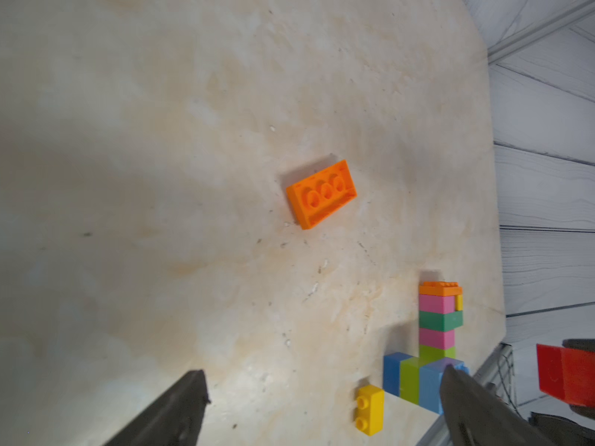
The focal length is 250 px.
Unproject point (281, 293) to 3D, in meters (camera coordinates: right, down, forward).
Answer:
(-0.010, 0.047, 0.174)

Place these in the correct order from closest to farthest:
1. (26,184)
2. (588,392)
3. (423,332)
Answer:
(26,184), (588,392), (423,332)

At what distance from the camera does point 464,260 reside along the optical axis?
0.418m

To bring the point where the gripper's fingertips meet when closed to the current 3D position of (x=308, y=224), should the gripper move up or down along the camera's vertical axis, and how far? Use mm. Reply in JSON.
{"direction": "up", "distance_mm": 54}

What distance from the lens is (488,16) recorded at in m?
0.569

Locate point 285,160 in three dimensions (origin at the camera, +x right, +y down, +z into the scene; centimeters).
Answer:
(-0.7, -4.2, 18.7)

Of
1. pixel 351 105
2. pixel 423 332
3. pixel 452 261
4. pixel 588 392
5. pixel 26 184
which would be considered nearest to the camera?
pixel 26 184

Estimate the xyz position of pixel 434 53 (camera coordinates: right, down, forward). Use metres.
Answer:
(0.220, -0.253, 0.395)

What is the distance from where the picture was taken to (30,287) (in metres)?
0.104

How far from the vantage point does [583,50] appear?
1.742ft

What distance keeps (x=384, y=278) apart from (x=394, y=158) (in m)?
0.132

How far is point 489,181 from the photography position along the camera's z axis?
57.7 cm

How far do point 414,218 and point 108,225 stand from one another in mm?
301

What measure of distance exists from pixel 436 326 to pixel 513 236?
0.513m

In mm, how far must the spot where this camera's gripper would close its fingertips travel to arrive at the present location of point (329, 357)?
116

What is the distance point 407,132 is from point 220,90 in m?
0.246

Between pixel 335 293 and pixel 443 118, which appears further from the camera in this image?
pixel 443 118

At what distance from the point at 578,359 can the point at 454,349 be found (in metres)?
0.156

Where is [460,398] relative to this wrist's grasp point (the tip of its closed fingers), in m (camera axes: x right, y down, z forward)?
(0.044, -0.002, -0.018)

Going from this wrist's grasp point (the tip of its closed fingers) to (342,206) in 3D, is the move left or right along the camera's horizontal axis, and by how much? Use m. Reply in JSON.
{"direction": "right", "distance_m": 0.033}

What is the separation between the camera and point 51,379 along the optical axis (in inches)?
4.09

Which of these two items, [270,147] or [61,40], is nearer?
[61,40]

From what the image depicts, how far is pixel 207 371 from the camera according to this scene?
139 mm

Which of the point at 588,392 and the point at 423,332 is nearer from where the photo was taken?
the point at 588,392

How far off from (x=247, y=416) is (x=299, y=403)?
4.2 centimetres

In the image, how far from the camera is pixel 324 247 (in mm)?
204

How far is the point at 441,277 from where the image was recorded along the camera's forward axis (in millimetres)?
348
